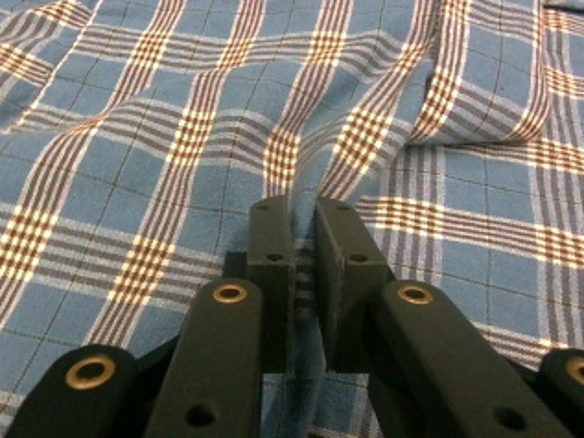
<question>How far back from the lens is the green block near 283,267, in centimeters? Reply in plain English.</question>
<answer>I don't see any green block in this image.</answer>
<question>What's the camera depth reading for pixel 205,80, in centimeters? Reply in plain English.</question>
<answer>Maybe 14.1 centimeters.</answer>
<question>Could you tell me how far apart the fabric near 148,137 and pixel 428,159 really are, in centimeters? Reply in plain English.</question>
<answer>They're about 9.6 centimeters apart.</answer>
<question>Any idea how far pixel 373,17 is from pixel 566,28, in centimeters? Reply in plain English.</question>
<answer>Close to 9.7 centimeters.</answer>
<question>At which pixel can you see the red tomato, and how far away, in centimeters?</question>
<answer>I can't answer that: there isn't a red tomato in the photo.</answer>
